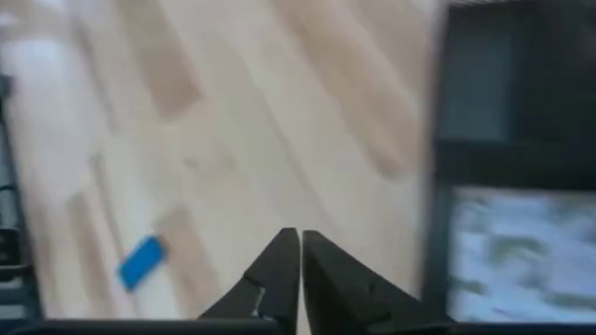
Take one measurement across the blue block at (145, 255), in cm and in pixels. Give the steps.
True size ≈ 5.1 cm
Endpoints: (121, 282), (162, 239)
Apparent size = sqrt((162 - 121)^2 + (282 - 239)^2) = 59 px
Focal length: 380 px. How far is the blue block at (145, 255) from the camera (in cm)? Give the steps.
Distance from the camera = focal length * true size / apparent size = 380 * 5.1 / 59 = 32.8 cm
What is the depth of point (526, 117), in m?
0.21
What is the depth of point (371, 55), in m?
0.26
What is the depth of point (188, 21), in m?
0.35
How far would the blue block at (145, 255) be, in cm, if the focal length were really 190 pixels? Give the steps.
Distance from the camera = focal length * true size / apparent size = 190 * 5.1 / 59 = 16.4 cm
